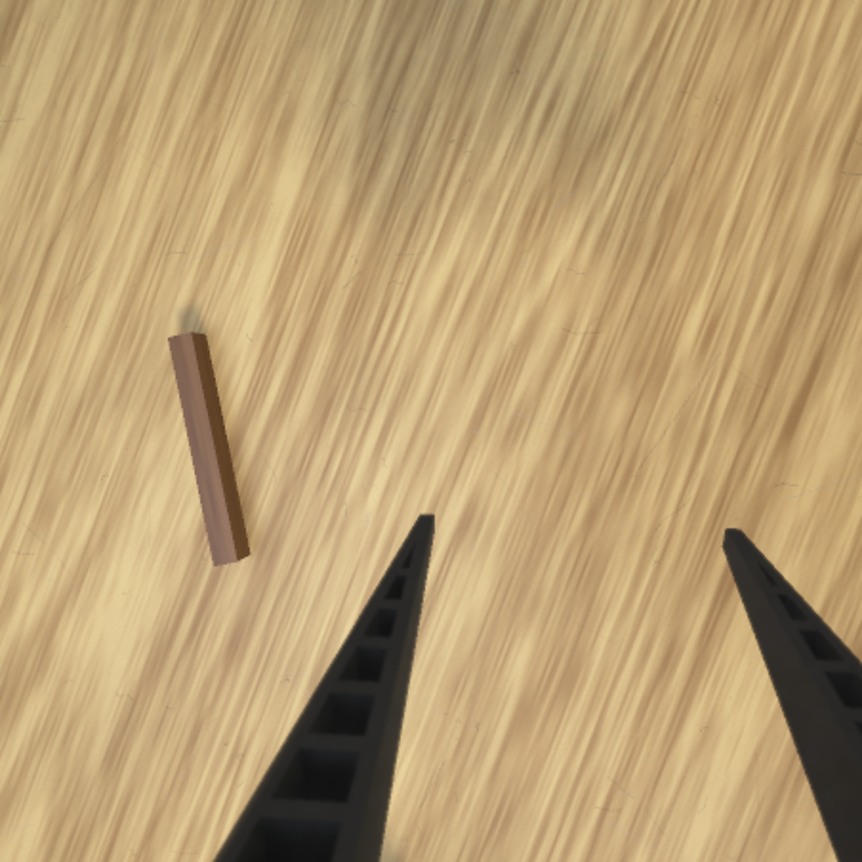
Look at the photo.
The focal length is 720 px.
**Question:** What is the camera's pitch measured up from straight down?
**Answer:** 10 degrees

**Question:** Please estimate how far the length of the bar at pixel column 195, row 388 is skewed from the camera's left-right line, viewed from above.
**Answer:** 78 degrees

